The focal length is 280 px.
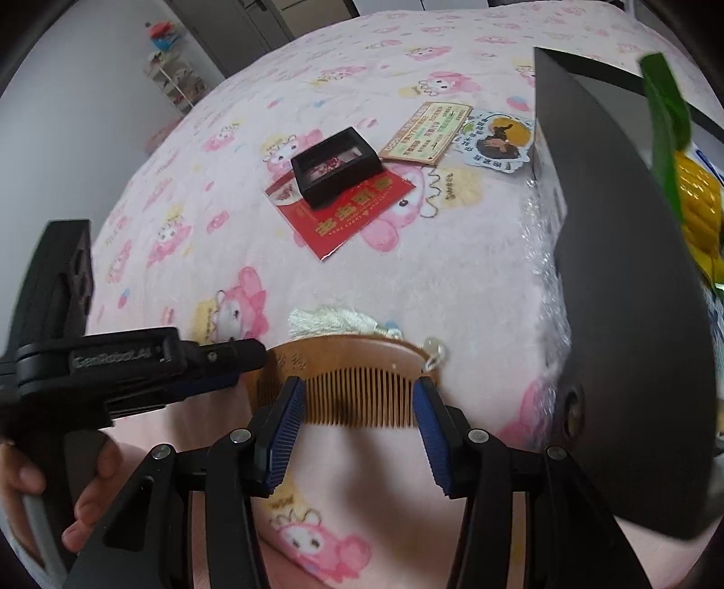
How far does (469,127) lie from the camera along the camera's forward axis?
0.639ft

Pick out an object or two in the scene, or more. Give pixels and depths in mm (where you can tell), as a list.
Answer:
- pale tassel (331, 322): 171 mm
- black container (634, 317)
- printed card (426, 132): 207 mm
- round sticker (496, 141): 180 mm
- red envelope (344, 213): 202 mm
- wooden comb (344, 363): 144 mm

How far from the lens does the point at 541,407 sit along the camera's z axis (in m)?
0.111

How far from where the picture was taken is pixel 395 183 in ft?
0.644

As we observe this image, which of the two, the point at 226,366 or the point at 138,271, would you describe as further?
the point at 138,271

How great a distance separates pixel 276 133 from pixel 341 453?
36.9 cm

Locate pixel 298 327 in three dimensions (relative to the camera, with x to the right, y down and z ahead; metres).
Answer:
(-0.039, 0.011, 0.179)

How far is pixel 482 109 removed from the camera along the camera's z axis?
200 mm

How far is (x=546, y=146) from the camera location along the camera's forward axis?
126 mm

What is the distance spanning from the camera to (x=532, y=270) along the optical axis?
0.453 ft

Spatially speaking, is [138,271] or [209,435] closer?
[209,435]

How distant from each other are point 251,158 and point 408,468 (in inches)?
14.31

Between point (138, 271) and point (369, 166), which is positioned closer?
point (369, 166)

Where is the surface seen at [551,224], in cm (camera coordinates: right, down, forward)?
(11.8, -5.2, 13.5)

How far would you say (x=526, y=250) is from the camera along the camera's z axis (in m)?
0.143

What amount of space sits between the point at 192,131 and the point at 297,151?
0.529 metres

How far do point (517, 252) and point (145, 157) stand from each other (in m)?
2.444

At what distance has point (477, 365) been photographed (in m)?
0.131
